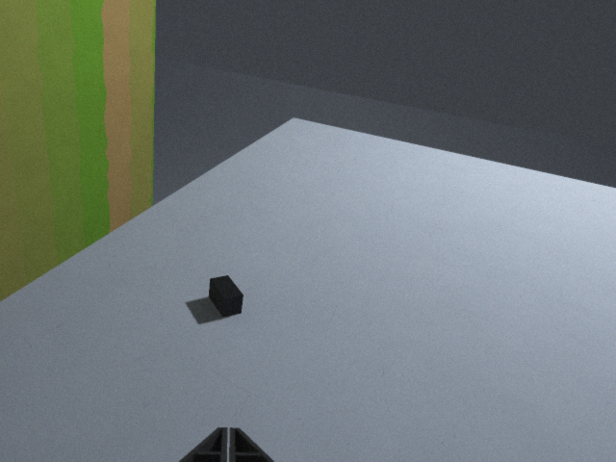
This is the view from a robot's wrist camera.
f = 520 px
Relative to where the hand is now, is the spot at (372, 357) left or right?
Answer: right
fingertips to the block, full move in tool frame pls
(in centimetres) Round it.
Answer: left: 1, up: 1 and forward: 29
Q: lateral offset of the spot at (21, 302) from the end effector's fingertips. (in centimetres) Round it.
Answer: left: 18
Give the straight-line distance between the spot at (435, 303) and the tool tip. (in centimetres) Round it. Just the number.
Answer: 40
